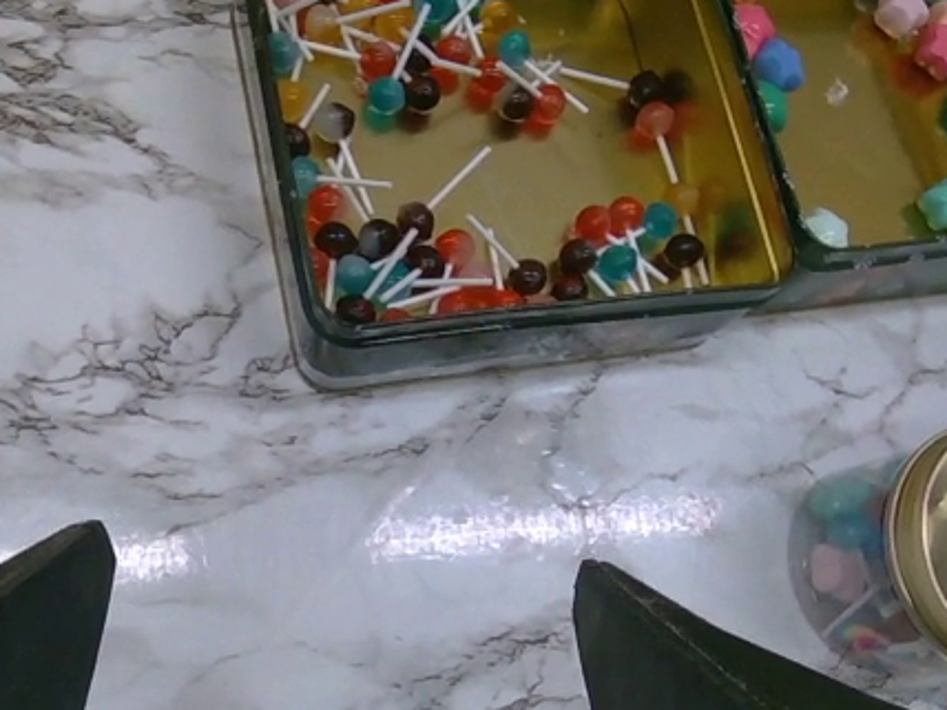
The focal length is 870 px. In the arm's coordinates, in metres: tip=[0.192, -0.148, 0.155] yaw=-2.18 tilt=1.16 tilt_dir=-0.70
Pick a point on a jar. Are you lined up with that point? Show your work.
Jar: at (928, 556)
Where the gripper would land if it went straight down: (256, 649)
Gap right in the image ≈ 0.199 m
Gap up in the image ≈ 0.026 m
Image right, in the arm's axes = (cos(yaw), sin(yaw)) = (cos(-2.18), sin(-2.18)) = (-0.572, -0.820)
Image up, in the arm's axes = (-sin(yaw), cos(yaw)) = (0.820, -0.572)
Move = gap right × image right + gap up × image up = 0.199 × (-0.572, -0.820) + 0.026 × (0.820, -0.572) = (-0.093, -0.178) m
Goal = tip + move = (0.192, -0.148) + (-0.093, -0.178) = (0.099, -0.326) m
Length of the move = √((-0.093)² + (-0.178)²) = 0.201 m
Lined up (within 0.02 m)? 0.201 ≥ 0.02, so no
